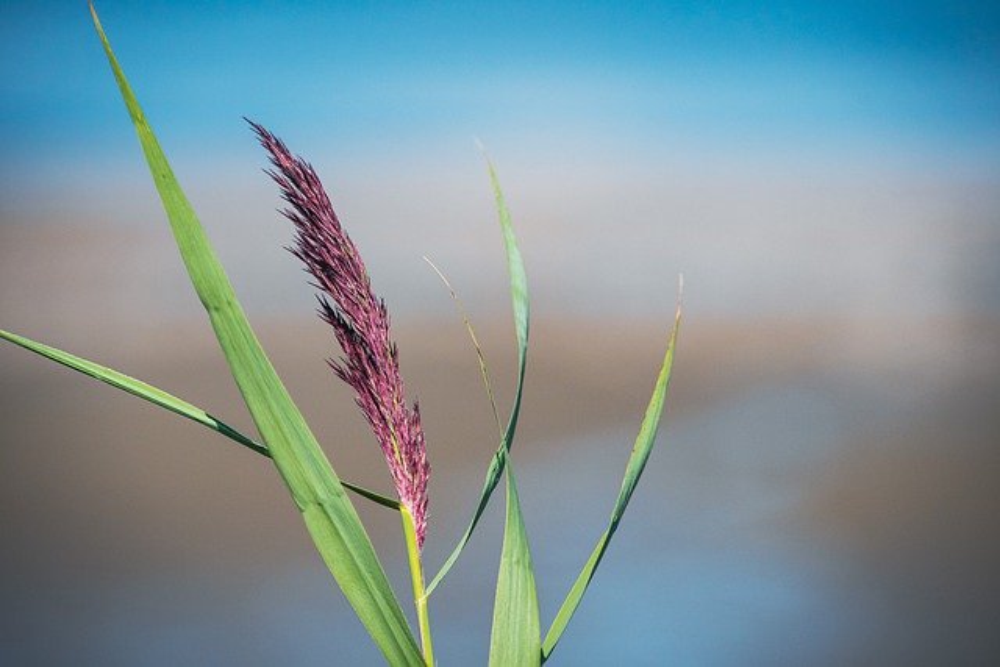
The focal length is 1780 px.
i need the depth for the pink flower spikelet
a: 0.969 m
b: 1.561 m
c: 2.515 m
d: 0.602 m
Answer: a
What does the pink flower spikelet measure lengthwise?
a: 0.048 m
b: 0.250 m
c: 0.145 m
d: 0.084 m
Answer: b
